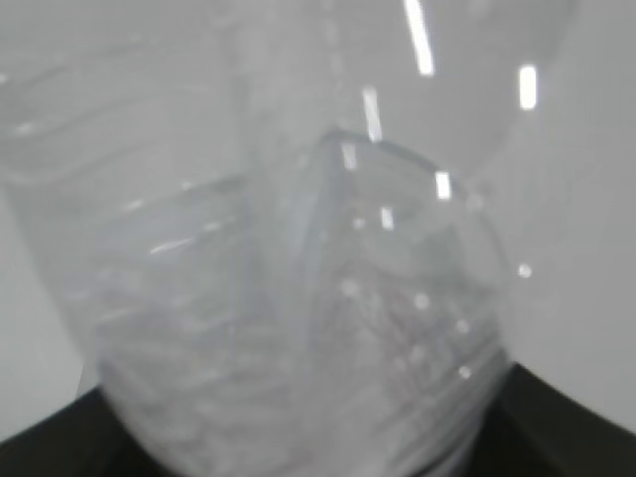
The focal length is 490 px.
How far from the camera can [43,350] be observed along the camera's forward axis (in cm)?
34.2

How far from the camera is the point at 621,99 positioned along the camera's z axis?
24.6 cm

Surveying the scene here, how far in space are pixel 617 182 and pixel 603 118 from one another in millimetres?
33

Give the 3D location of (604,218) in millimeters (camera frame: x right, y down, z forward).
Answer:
(140, -1, 242)

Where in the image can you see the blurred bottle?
(297, 248)

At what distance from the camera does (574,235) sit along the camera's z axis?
246mm

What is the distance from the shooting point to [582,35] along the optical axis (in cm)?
25.9

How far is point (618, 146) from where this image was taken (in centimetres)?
24.3

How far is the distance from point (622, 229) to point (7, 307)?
0.386 metres

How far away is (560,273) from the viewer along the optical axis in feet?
0.808

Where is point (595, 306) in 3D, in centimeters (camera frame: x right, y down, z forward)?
(13.3, 4.2, 23.8)

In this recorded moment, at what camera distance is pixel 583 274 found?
243 millimetres

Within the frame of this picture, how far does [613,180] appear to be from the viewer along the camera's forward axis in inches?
9.52
